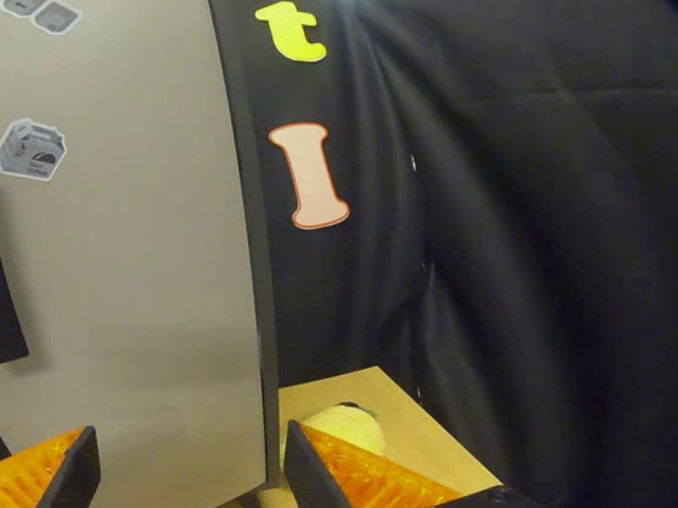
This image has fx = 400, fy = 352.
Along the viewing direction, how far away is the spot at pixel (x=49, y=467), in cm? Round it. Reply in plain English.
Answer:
The spot at pixel (x=49, y=467) is at a depth of 8cm.
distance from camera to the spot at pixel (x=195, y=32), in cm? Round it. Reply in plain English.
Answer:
In camera coordinates, the spot at pixel (x=195, y=32) has a depth of 26cm.
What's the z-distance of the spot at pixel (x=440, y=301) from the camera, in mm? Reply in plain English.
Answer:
Looking through the camera, the spot at pixel (x=440, y=301) is about 1139mm away.
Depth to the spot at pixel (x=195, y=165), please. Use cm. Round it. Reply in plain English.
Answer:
In camera coordinates, the spot at pixel (x=195, y=165) has a depth of 28cm.
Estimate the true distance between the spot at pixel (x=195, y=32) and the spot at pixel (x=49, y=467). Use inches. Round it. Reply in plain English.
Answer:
The vector from the spot at pixel (x=195, y=32) to the spot at pixel (x=49, y=467) has a length of 14in.
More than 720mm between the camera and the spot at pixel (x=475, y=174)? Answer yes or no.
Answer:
yes
